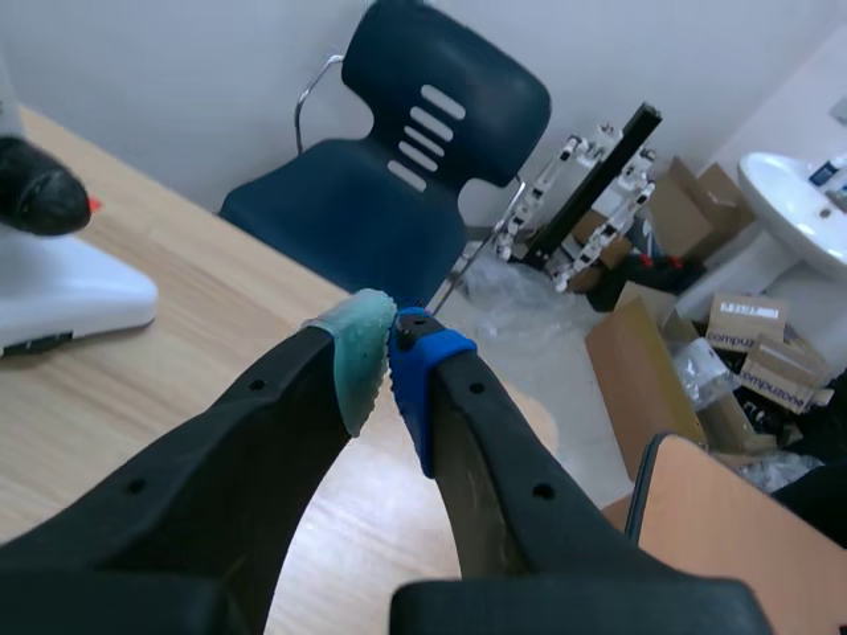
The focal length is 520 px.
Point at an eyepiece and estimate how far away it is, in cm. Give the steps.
Pixel: (41, 185)
Endpoints: (45, 152), (45, 236)
Size in pixels = 236 − 152 = 84 px
Physical size ≈ 5.3 cm
Distance from the camera = focal length × physical size / size in pixels = 520 × 5.3 / 84 = 32.8 cm
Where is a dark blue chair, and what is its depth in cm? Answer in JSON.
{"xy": [397, 146], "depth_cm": 125.6}
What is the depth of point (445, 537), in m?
0.444
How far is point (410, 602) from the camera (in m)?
0.042
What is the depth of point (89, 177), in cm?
52.0
